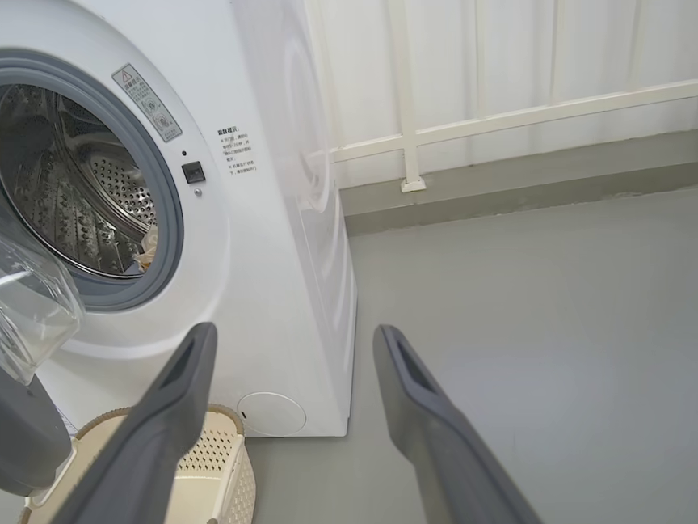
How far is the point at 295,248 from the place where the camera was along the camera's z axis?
1.406 feet

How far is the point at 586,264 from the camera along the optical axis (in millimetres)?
906

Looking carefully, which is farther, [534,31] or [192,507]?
[534,31]

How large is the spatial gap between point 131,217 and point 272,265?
1.516 feet

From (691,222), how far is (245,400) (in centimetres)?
103.5

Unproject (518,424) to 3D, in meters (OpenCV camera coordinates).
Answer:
(0.234, 0.228, 0.591)

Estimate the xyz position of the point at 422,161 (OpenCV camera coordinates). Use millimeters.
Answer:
(226, -316, 1313)

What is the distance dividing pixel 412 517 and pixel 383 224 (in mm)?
835

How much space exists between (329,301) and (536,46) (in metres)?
0.959

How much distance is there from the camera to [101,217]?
2.290ft

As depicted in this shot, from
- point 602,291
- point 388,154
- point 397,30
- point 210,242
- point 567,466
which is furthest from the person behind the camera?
point 388,154

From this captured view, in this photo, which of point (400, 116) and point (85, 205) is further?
point (400, 116)

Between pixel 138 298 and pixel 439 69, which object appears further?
pixel 439 69

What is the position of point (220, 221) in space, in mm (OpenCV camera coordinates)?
(-144, -45, 433)

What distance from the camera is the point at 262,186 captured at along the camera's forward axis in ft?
1.283

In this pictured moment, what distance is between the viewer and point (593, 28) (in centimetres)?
108.0

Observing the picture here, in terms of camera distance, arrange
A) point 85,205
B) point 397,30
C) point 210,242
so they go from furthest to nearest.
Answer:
1. point 397,30
2. point 85,205
3. point 210,242

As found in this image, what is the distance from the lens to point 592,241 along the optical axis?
3.213ft

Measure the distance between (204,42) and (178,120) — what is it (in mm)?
83

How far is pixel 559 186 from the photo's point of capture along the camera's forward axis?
1.144 metres

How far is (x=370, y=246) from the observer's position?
116.2 centimetres

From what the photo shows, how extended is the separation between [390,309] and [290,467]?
0.411 m

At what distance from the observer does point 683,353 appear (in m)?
0.656
